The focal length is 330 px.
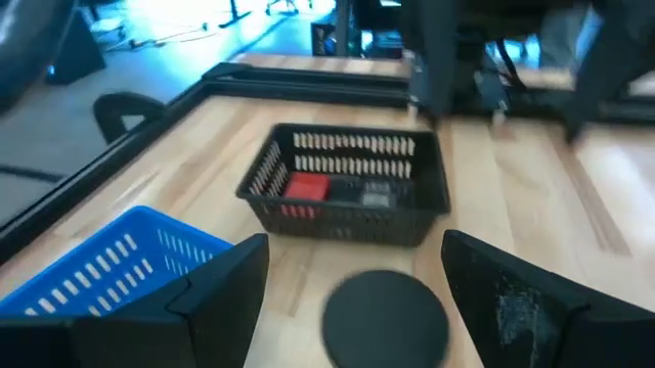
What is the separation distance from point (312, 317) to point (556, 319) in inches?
7.26

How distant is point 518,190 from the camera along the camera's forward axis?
319mm

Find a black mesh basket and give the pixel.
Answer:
(352, 189)

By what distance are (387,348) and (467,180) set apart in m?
0.259

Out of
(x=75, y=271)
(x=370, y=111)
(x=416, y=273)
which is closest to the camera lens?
(x=75, y=271)

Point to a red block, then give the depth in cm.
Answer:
[305, 188], 30.5 cm

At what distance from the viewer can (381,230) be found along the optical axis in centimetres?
25.3

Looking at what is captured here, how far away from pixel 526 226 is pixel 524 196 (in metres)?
0.042

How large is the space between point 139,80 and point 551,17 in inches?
128.79

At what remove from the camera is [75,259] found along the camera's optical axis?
0.661 ft

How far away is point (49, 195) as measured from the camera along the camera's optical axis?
1.012ft

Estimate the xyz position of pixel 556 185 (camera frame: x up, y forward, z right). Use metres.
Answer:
(0.002, 0.322, 0.222)

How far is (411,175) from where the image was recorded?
32.1cm

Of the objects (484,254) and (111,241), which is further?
(111,241)

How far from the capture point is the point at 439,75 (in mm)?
130

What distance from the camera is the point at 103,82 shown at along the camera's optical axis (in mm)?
2811

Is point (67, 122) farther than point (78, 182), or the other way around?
point (67, 122)

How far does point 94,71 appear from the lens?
3.000 metres

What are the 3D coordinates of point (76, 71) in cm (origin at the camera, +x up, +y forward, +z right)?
(101.1, 284.5, -220.0)
